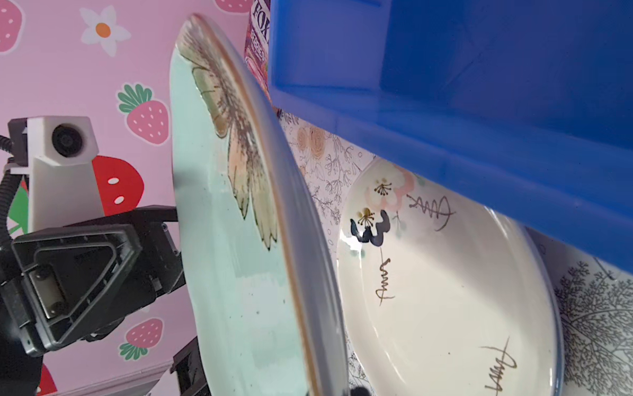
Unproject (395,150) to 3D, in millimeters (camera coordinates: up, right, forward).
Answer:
(18, 33, 146)

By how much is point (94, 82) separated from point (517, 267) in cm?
61.8

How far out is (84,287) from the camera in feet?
0.729

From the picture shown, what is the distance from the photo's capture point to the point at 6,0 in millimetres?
499

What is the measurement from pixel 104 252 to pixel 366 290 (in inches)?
7.89

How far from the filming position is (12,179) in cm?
26.7

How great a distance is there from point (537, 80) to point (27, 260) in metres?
0.300

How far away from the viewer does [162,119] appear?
624 mm

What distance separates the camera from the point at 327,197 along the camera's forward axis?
40.7 centimetres

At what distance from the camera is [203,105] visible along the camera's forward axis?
0.163m

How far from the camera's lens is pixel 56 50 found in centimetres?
53.6

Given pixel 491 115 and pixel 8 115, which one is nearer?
pixel 491 115

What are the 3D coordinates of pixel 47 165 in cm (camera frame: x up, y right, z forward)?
(2.0, -17.8, 25.1)

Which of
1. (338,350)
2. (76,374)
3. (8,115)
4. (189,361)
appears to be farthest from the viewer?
(76,374)

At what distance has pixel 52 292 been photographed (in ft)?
0.717

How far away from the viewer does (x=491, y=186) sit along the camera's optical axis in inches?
4.19

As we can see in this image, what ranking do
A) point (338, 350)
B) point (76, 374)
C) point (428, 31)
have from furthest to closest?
1. point (76, 374)
2. point (428, 31)
3. point (338, 350)

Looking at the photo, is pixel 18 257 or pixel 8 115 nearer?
pixel 18 257

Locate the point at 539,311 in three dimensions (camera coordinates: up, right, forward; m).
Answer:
(-0.053, 0.112, 0.170)

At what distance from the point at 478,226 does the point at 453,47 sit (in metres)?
0.109

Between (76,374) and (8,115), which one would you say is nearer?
(8,115)

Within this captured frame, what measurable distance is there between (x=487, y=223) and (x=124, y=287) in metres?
0.239

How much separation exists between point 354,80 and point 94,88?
0.469m
